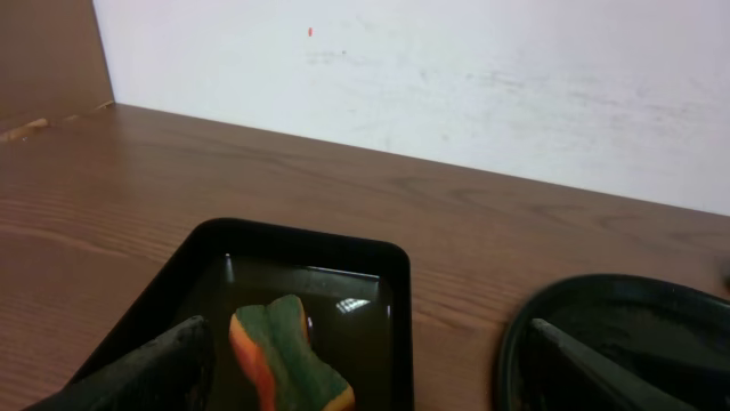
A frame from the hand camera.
farther of the spot at pixel (254, 214) and the spot at pixel (327, 324)	The spot at pixel (254, 214).
depth at the spot at pixel (69, 55)	56 centimeters.
the spot at pixel (124, 239) camera distance	35 centimeters.
distance camera to the spot at pixel (654, 228)	51 centimeters.
